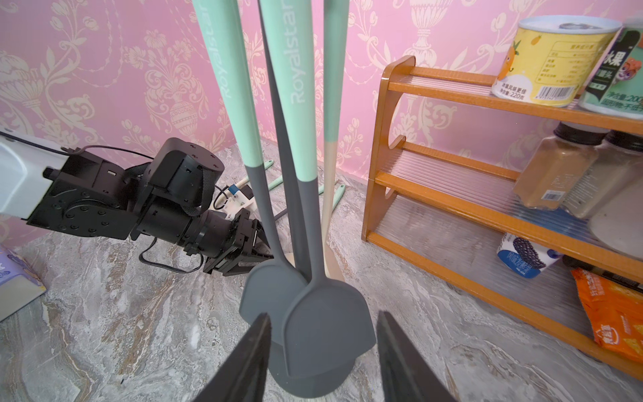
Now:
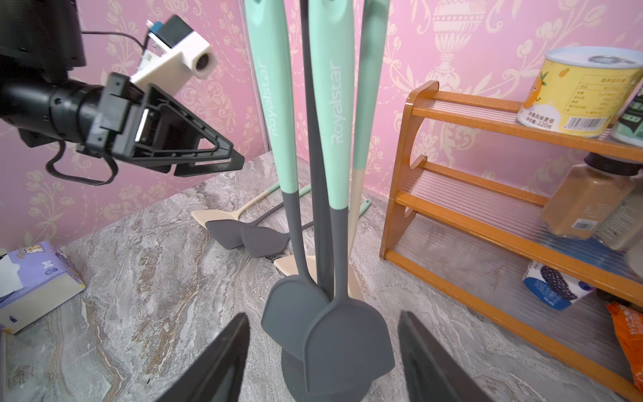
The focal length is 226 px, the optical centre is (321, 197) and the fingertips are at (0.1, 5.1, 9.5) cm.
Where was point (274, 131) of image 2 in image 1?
[227, 93]
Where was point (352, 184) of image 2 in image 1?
[325, 159]
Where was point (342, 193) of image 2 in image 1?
[309, 163]
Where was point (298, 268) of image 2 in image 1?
[273, 250]
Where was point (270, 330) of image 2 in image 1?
[248, 317]
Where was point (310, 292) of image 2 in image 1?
[288, 276]
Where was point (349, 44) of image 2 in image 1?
out of view
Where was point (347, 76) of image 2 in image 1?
[303, 19]
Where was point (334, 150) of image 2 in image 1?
[295, 112]
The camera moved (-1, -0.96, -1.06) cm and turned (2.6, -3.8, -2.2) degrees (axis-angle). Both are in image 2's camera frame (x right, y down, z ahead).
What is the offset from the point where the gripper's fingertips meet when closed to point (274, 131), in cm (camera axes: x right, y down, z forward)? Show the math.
Same point in image 1: (227, 93)
Lens distortion: small
Without the rotation = (227, 93) rotated by (-2.6, 3.8, 2.2) degrees = (249, 104)
Disparity in y = 104 - 131 = -27 px
Pixels from centre = 104 - 197 = -93 px
Depth = (focal length * move down - pixels from centre * move ahead) / disparity = (226 * (-0.96) - (-93) * (-1.06)) / (-27) = (-216.96 - 98.58) / (-27) = -315.54 / (-27) = 11.7 cm
Right of the camera: about -2.4 cm
Down from the camera: about -3.2 cm
Offset = (right, down, depth) - fingertips = (-2.4, -3.2, 11.7) - (0.1, 5.1, 9.5) = (-2.5, -8.3, 2.2) cm
Would the fingertips close on that exact spot? no
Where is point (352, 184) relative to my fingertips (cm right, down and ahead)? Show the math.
Same point in image 1: (325, 159)
Lens distortion: small
Without the rotation = (325, 159) rotated by (-2.6, 3.8, 2.2) degrees = (341, 170)
Disparity in y = 170 - 184 = -14 px
Pixels from centre = 170 - 197 = -27 px
Depth = (focal length * move down - pixels from centre * move ahead) / disparity = (226 * (-0.96) - (-27) * (-1.06)) / (-14) = (-216.96 - 28.62) / (-14) = -245.58 / (-14) = 17.5 cm
Right of the camera = (x - centre x) * depth / focal length = (352 - 321) * 17.5 / 226 = 2.4 cm
Down from the camera = (y - centre y) * depth / focal length = (184 - 197) * 17.5 / 226 = -1.0 cm
Offset = (right, down, depth) - fingertips = (2.4, -1.0, 17.5) - (0.1, 5.1, 9.5) = (2.3, -6.1, 8.0) cm
Would the fingertips close on that exact spot? no
